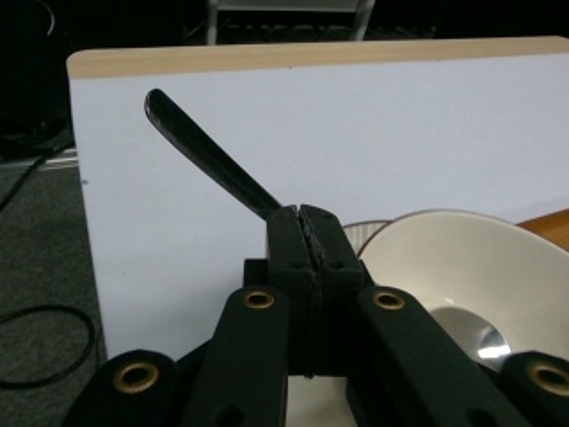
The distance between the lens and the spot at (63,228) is 1015 mm.
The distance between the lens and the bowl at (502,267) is 167 mm.
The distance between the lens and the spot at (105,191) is 239 mm.
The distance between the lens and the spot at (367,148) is 322 mm.
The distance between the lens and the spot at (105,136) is 274 mm.
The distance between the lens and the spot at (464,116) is 389 mm.
